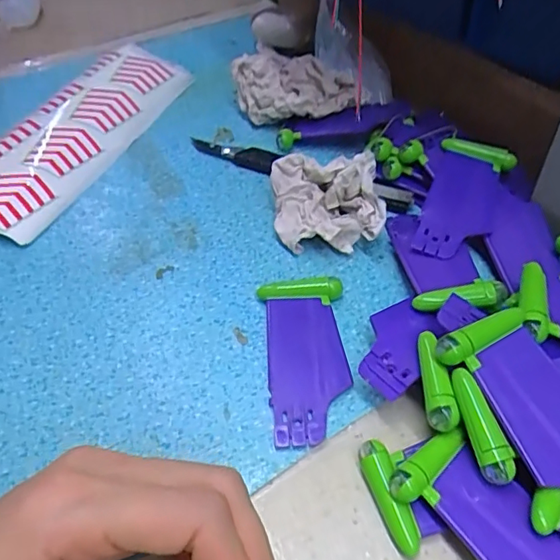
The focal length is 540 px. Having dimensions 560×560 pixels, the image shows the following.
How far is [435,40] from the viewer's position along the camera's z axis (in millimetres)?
353

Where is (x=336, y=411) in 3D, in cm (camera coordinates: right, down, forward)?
(2.5, 5.9, 24.3)

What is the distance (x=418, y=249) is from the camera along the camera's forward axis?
287 mm

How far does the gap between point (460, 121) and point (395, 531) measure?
26.3cm

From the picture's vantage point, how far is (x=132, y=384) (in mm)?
258

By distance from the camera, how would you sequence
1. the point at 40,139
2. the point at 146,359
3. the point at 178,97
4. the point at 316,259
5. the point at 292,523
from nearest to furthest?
the point at 292,523 < the point at 146,359 < the point at 316,259 < the point at 40,139 < the point at 178,97

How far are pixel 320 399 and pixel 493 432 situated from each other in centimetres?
7.4

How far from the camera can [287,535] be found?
0.210 m

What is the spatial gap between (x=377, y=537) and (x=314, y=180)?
0.614 feet

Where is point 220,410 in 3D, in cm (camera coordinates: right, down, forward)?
(-2.7, 6.0, 24.6)

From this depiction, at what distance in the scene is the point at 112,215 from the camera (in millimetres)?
341

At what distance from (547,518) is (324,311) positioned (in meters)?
0.130

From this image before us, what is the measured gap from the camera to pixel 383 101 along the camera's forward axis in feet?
1.269

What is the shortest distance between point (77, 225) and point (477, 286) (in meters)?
0.239

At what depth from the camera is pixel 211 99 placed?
0.428 meters

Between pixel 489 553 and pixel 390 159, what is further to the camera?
pixel 390 159

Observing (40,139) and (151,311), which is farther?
(40,139)

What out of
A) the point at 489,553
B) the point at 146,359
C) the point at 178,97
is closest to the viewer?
the point at 489,553

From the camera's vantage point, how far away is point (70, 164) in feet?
1.181

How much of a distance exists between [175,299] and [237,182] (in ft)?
0.350

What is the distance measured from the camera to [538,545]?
0.190 metres

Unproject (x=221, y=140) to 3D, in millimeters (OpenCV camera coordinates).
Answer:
(-43, -103, 395)

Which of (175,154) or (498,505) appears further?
(175,154)
